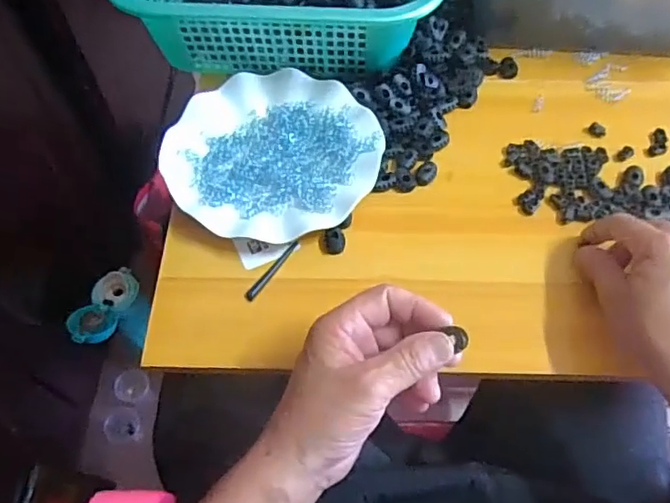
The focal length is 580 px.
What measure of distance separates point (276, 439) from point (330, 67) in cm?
35.7

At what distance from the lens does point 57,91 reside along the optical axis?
28.78 inches

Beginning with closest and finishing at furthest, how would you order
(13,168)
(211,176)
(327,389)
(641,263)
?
(327,389) → (641,263) → (211,176) → (13,168)

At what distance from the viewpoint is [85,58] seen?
73.6 centimetres

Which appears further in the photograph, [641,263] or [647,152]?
[647,152]

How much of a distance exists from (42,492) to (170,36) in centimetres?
55.9

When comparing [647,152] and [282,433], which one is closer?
[282,433]

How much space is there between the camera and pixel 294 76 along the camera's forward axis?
0.550 meters

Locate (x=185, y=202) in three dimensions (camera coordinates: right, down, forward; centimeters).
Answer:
(-12.3, -4.0, 47.8)

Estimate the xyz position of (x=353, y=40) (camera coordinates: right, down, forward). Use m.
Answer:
(0.016, -0.187, 0.514)

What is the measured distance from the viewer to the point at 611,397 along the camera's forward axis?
467 mm

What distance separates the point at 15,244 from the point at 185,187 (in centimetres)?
31.3

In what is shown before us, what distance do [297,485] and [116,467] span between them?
25.15 inches

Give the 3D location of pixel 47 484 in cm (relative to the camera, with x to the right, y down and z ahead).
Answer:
(-35.3, 28.6, 71.8)

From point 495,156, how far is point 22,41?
1.777ft

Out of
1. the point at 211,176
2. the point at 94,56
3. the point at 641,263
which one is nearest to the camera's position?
the point at 641,263

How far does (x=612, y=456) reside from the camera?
453mm

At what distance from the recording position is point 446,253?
0.493 meters

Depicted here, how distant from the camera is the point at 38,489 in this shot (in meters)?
0.704

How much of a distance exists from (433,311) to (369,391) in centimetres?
6.9

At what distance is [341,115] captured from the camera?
52.6 centimetres

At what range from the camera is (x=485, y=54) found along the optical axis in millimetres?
568
